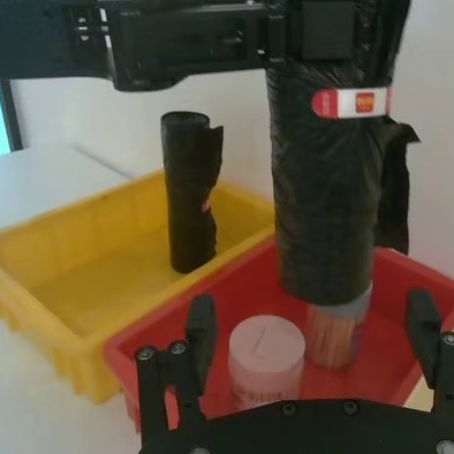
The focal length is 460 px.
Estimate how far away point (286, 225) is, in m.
0.19
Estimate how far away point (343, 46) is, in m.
0.15
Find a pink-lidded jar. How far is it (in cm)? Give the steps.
Position in the image: (267, 343)
Edge pixels: (229, 362), (303, 362)
Apparent span = 303 - 229 = 74 px
True span: about 4.7 cm
Depth = focal length * true span / apparent span = 460 * 4.7 / 74 = 29.2 cm
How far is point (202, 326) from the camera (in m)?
0.15
